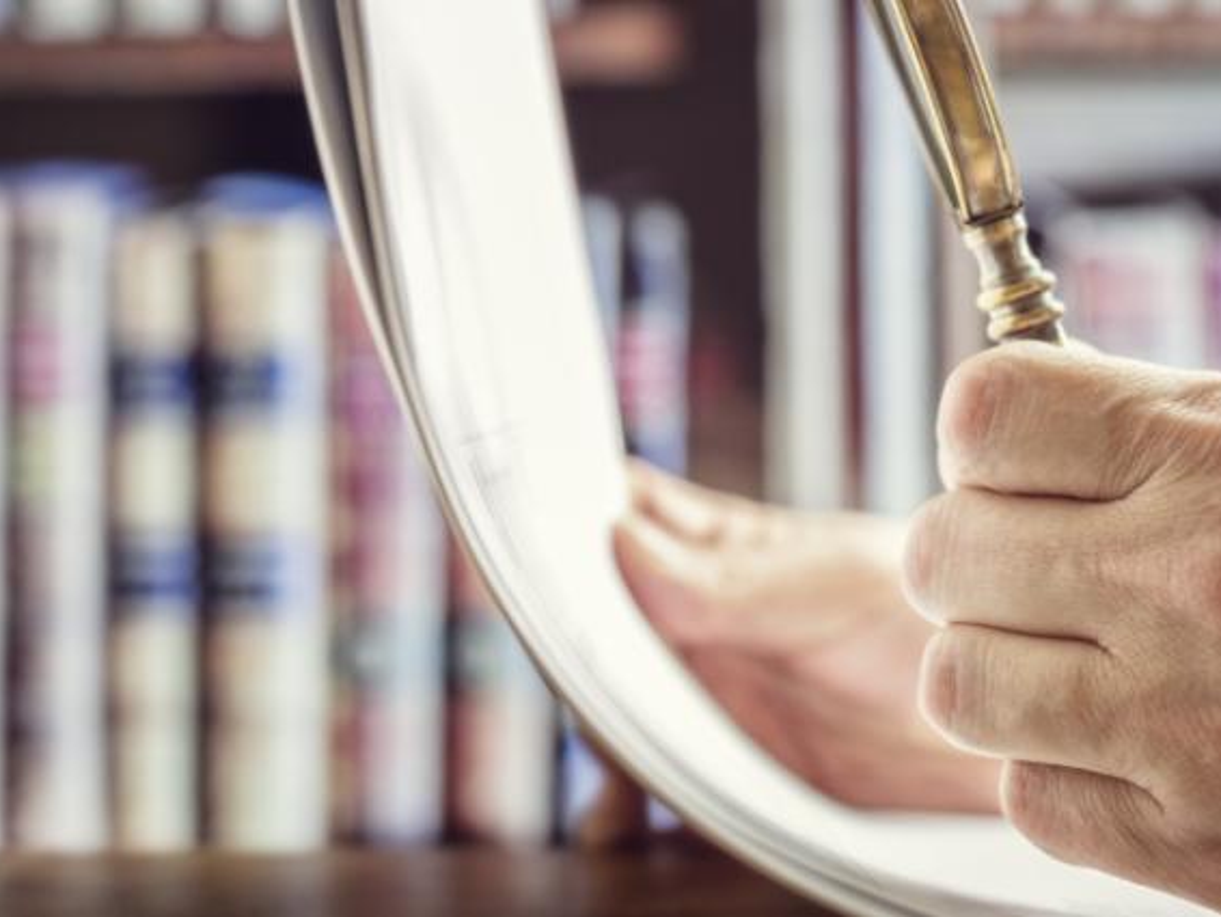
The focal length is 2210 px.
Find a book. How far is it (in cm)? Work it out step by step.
Position in the image: (61, 503)
Opposite edges: (55, 846), (67, 167)
Size in pixels = √((67 − 55)² + (846 − 167)²) = 679 px
Physical size ≈ 24.5 cm
Depth = focal length × physical size ÷ size in pixels = 2210 × 24.5 ÷ 679 = 79.7 cm
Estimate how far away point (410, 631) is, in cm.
80.1
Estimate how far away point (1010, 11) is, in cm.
87.4
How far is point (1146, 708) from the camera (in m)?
0.41
